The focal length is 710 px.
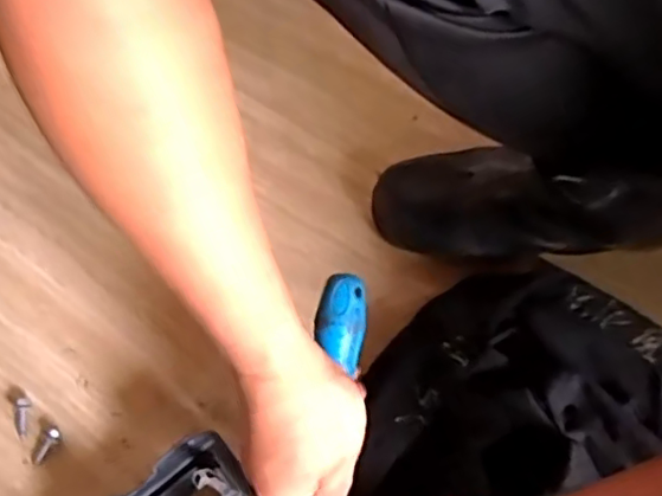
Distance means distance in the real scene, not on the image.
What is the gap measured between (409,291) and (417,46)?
0.289 metres

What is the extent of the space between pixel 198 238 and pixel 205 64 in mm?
72

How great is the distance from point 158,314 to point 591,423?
0.322 meters

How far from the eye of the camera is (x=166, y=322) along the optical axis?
1.780 ft

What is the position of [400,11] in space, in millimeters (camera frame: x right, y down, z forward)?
(26, -89, 289)

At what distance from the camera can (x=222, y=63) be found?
308mm

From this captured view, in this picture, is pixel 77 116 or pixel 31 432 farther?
pixel 31 432

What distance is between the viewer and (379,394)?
1.521 ft

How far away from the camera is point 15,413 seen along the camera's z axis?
0.489 metres

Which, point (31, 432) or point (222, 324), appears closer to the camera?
point (222, 324)

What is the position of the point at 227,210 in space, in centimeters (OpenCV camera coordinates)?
(-4.7, -1.6, 32.1)

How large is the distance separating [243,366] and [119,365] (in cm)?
19.9

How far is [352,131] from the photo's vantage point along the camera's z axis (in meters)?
0.660

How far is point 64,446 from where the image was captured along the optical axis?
1.562ft

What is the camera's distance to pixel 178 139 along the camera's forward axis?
300 millimetres

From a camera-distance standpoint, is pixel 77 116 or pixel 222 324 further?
pixel 222 324

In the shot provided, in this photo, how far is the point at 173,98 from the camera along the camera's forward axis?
29.5cm

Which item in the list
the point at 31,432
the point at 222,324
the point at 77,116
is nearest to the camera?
the point at 77,116

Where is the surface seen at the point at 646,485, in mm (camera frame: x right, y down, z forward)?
(152, 116, 347)

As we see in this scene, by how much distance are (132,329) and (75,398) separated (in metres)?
0.068

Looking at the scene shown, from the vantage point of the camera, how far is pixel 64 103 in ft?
0.910

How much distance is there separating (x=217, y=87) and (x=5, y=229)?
1.179ft

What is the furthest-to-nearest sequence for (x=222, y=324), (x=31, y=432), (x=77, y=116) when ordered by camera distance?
(x=31, y=432) → (x=222, y=324) → (x=77, y=116)
